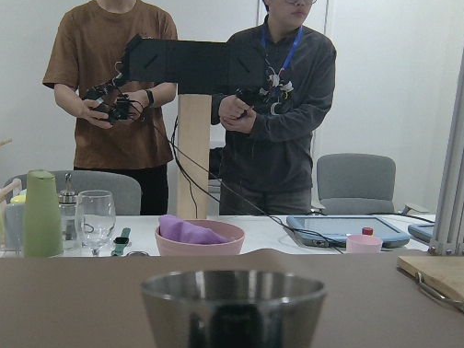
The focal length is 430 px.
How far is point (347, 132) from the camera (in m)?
2.74
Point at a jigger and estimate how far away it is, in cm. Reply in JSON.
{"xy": [232, 331], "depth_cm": 19.6}
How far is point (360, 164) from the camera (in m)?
2.36
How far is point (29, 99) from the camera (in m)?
2.41
